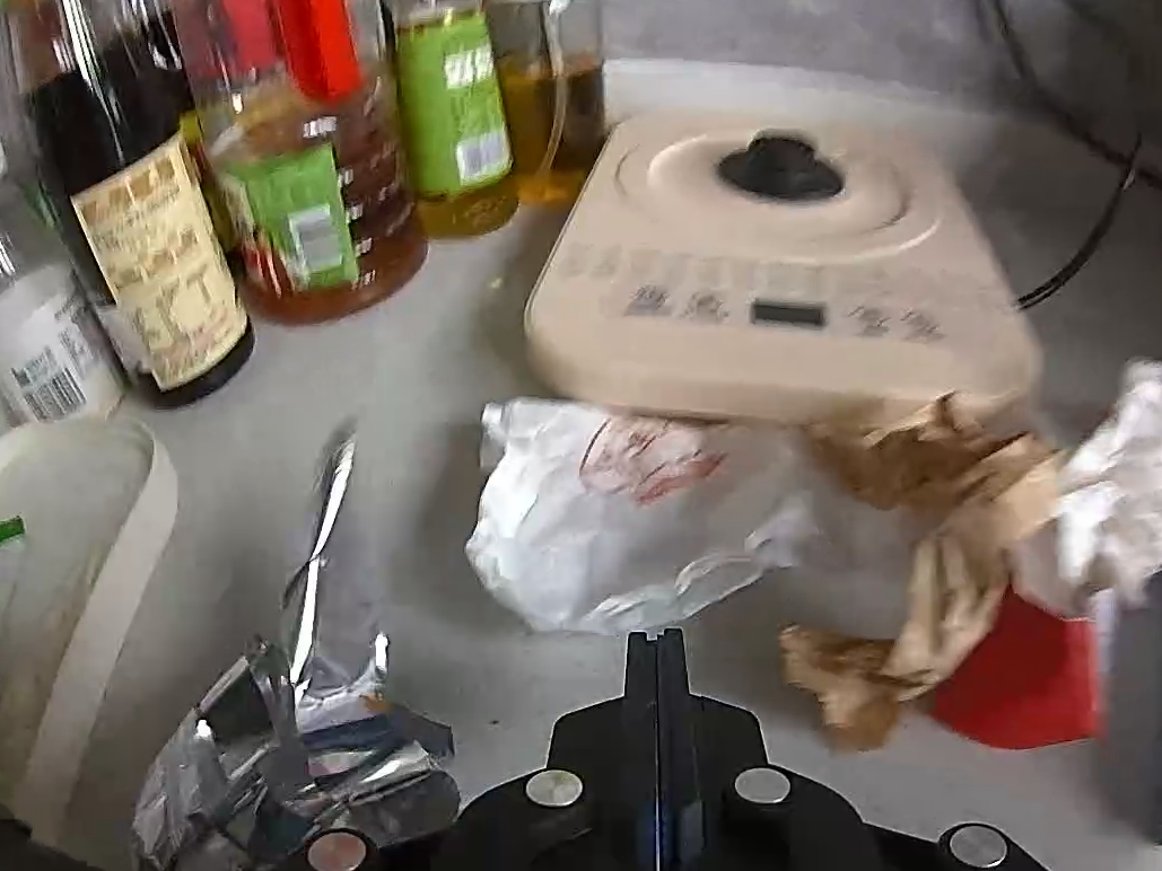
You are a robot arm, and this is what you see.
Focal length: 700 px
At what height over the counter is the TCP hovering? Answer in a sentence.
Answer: I'd estimate 34 mm.
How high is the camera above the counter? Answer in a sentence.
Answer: The camera is at 156 mm.
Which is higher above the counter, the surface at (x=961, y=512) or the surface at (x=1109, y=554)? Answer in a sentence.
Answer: The surface at (x=961, y=512) is higher.
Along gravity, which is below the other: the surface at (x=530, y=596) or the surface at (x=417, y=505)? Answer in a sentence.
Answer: It's the surface at (x=417, y=505).
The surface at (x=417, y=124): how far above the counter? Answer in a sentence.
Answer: Its height is 61 mm.
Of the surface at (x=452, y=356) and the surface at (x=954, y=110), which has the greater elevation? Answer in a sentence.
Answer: It's the surface at (x=954, y=110).
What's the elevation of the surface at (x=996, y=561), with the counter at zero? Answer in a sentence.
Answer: It's 47 mm up.
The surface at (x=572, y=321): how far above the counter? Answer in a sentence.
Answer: Its height is 27 mm.
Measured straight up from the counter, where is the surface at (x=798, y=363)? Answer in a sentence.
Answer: It's 27 mm up.
